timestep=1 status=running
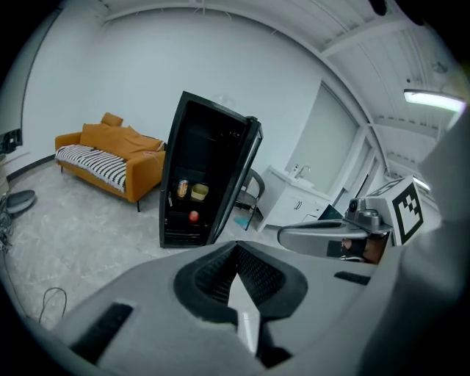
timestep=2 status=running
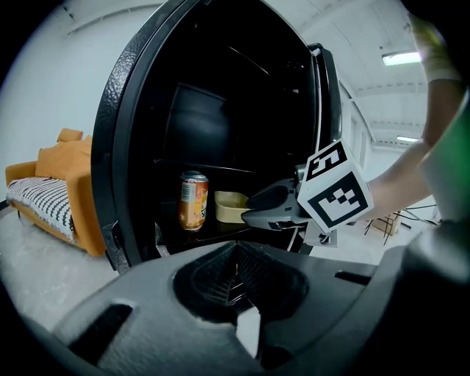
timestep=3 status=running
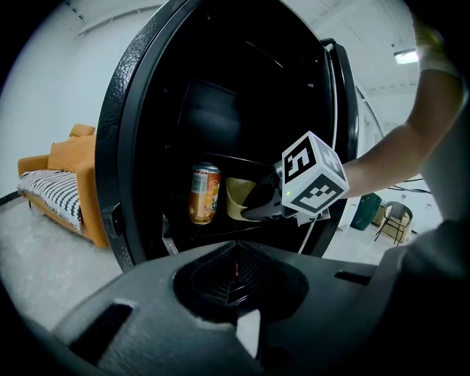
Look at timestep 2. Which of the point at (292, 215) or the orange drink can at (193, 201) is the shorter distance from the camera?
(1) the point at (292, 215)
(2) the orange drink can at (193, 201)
(1)
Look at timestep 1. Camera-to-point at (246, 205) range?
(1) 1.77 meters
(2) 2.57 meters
(1)
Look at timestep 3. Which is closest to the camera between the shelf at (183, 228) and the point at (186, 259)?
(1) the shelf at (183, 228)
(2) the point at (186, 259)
(2)
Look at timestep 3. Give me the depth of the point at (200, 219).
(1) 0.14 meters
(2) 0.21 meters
(2)
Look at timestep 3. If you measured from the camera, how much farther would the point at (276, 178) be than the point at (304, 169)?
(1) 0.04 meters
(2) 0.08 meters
(2)
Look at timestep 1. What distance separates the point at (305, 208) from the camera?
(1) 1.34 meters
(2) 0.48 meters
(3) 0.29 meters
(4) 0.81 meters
(1)
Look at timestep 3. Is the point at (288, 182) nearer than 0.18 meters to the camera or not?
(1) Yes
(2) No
(1)
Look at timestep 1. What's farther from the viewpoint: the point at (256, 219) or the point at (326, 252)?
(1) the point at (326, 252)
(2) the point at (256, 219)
(2)
